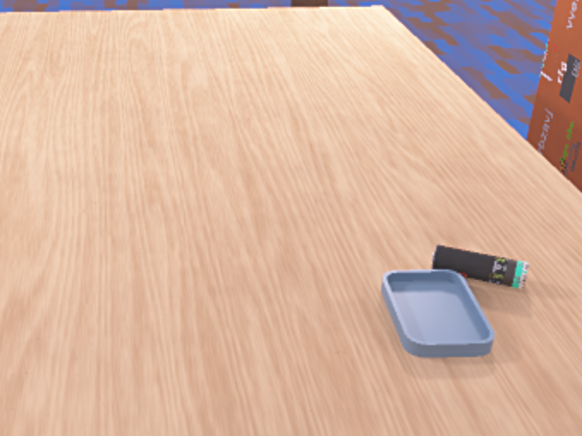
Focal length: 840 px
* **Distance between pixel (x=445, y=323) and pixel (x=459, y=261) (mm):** 69 millimetres
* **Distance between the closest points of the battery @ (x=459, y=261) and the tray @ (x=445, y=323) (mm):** 5 millimetres
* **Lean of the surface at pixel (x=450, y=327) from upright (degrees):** 90°
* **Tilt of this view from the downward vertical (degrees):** 62°
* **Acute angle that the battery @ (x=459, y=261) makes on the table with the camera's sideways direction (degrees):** 18°
